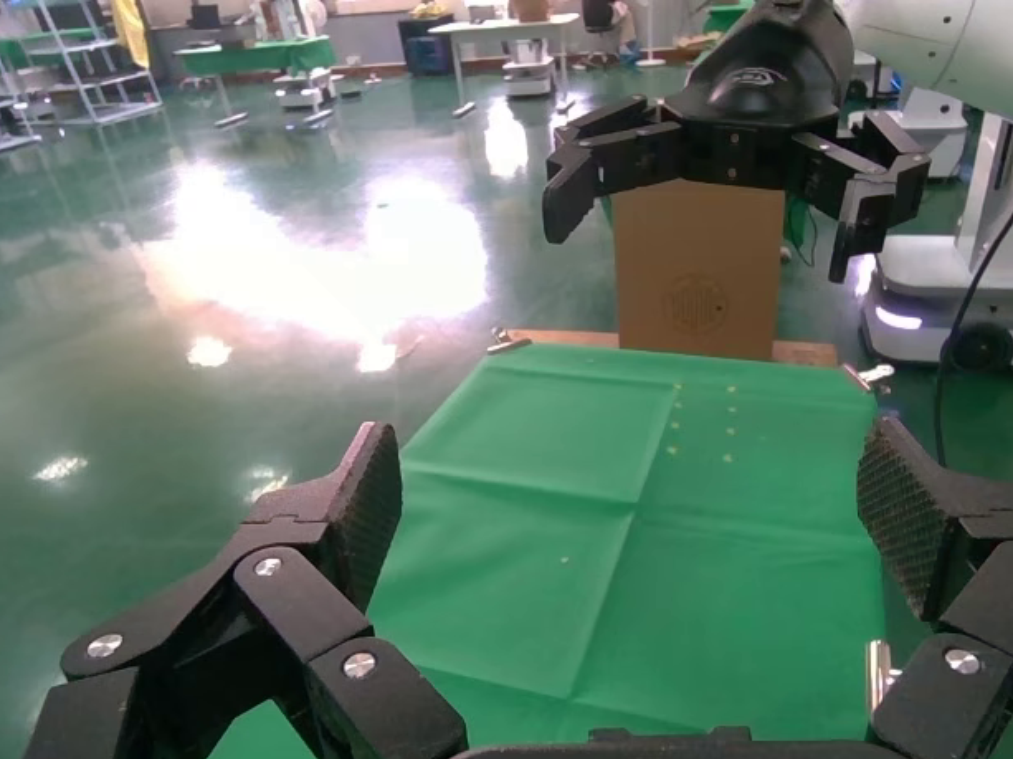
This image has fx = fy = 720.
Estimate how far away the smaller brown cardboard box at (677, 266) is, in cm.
173.2
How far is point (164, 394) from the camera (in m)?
2.35
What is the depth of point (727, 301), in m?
1.78
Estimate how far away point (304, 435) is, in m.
2.16
